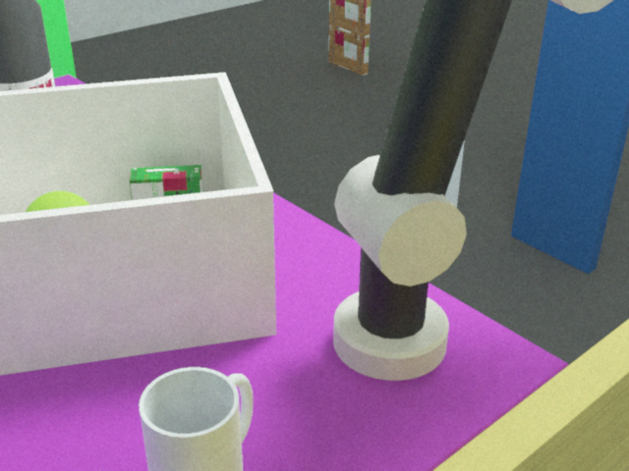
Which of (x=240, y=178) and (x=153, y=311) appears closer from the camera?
(x=153, y=311)

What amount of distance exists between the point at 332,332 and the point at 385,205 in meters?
0.196

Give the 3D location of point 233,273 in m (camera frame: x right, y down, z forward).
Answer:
(-0.078, 0.037, 0.799)

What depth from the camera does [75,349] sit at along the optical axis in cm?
80.2

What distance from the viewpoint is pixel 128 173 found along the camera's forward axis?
3.392ft

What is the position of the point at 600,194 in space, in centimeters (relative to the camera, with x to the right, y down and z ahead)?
(82.2, -11.7, 238.9)

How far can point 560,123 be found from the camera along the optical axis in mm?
2404

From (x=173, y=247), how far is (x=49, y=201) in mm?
185

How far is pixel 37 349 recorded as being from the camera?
0.792m

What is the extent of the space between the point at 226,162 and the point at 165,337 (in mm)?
272

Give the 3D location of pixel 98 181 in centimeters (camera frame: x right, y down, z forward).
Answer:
(-26.9, -6.8, 103.0)

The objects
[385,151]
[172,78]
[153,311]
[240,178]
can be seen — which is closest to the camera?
[385,151]

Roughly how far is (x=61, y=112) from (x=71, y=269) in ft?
0.953

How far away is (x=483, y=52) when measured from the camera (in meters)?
0.663

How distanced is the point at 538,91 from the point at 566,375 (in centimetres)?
218.1

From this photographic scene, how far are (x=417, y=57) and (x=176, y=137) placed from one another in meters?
0.432

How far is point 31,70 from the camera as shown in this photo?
1.017 metres

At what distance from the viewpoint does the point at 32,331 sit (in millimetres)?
779

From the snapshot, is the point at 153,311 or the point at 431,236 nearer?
the point at 431,236

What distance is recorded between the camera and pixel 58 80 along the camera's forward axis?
1427mm

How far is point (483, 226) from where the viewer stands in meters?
2.761

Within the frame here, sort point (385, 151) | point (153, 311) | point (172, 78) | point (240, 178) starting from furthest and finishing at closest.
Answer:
point (172, 78) > point (240, 178) > point (153, 311) > point (385, 151)

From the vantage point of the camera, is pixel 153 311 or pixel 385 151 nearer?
pixel 385 151
